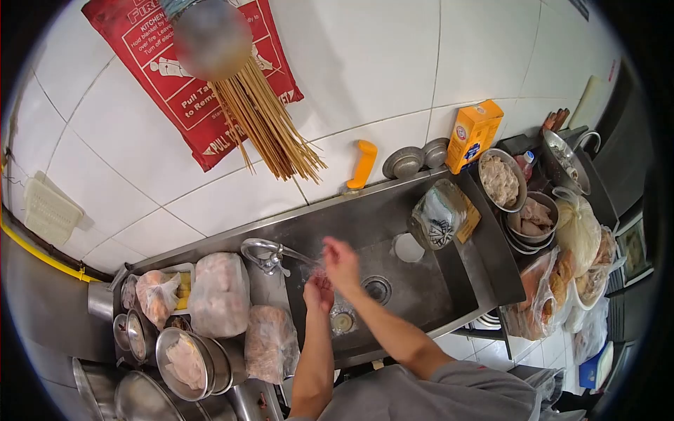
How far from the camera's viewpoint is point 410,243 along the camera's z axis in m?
0.75

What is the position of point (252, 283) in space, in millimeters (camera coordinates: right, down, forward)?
(-233, 218, 608)

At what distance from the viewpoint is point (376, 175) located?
0.50 m

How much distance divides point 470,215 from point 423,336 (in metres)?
0.35

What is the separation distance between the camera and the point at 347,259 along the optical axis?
442 millimetres

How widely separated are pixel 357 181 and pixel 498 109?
0.37 metres

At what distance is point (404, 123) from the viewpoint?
373mm

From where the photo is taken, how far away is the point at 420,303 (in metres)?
0.66

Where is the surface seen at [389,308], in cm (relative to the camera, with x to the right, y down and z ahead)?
(21.5, 33.9, 69.2)

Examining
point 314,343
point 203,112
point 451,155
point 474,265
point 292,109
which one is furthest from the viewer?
point 474,265

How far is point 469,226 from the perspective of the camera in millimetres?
512

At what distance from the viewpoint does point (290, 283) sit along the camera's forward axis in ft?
2.48

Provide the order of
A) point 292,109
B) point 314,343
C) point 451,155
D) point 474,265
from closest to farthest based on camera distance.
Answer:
1. point 292,109
2. point 314,343
3. point 451,155
4. point 474,265

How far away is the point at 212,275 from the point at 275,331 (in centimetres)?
22.2

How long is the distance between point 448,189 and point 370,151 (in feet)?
0.87

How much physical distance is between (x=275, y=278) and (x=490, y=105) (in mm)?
712

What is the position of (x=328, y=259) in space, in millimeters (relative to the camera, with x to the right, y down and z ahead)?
(0, 103, 464)

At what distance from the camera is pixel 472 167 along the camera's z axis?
1.565 ft

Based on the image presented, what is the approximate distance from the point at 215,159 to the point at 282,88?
118 millimetres

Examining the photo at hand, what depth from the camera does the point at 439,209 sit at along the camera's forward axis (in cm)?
45.8

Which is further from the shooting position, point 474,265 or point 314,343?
point 474,265

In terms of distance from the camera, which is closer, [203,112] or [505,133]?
[203,112]
